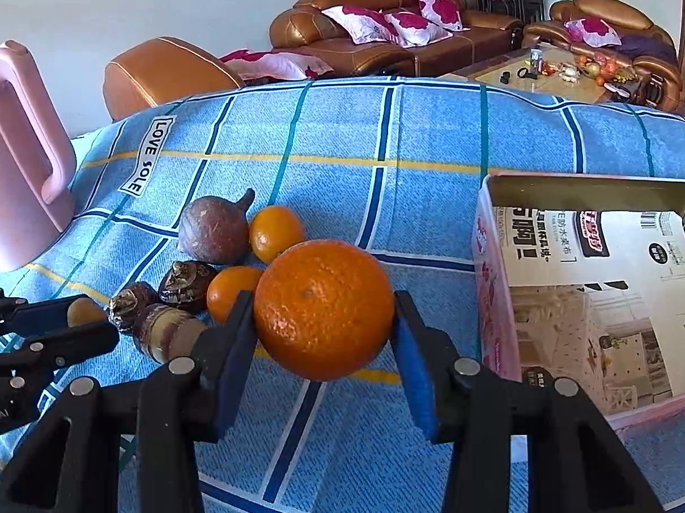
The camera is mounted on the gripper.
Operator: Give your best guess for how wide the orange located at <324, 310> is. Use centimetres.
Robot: 4.2 centimetres.
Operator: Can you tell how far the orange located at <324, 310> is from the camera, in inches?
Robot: 3.7 inches.
